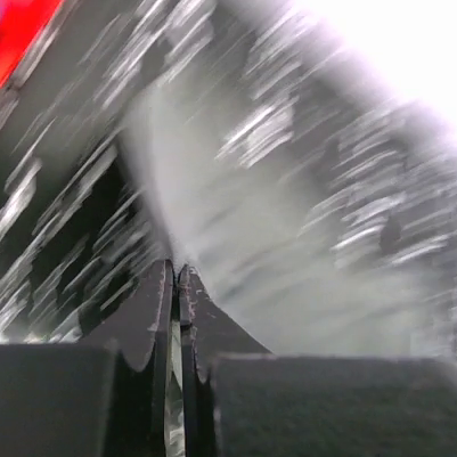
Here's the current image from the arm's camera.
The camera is 0.401 m above the table.
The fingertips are 0.268 m off the table.
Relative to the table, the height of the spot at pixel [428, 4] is 0.128 m.
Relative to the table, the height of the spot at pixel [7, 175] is 0.000 m.
